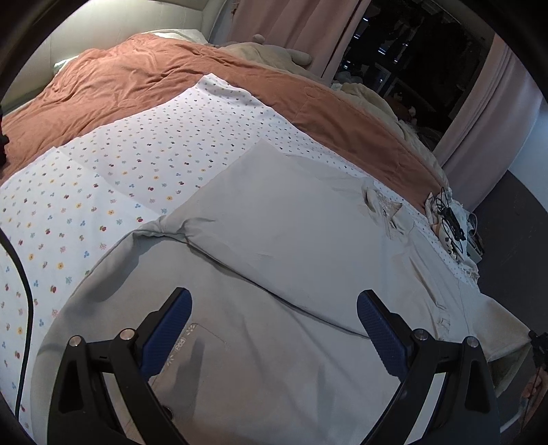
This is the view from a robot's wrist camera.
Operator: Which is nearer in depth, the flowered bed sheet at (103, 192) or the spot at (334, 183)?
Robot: the flowered bed sheet at (103, 192)
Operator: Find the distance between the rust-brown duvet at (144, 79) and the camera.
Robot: 39.2 centimetres
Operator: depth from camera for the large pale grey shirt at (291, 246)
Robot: 25.2 centimetres
